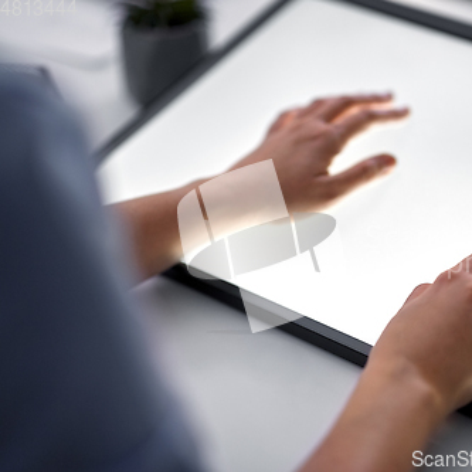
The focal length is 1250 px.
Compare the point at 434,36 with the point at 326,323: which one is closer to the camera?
point at 326,323
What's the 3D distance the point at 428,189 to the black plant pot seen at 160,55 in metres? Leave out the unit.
0.406
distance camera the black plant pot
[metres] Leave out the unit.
1.306
